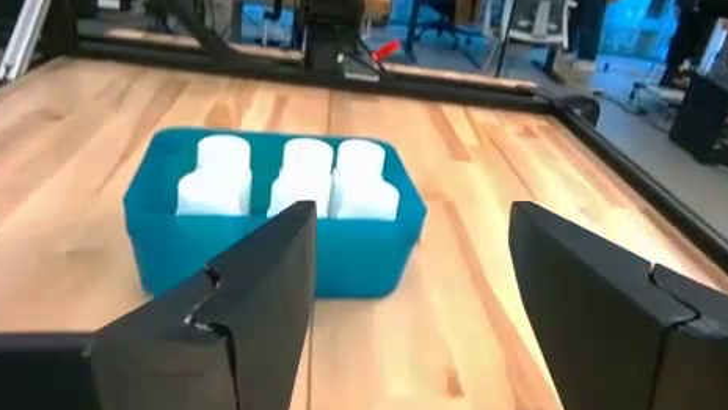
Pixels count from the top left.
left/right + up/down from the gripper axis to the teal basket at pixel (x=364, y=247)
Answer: Left: 19 mm; down: 117 mm
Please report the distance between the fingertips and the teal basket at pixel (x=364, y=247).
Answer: Roughly 216 mm
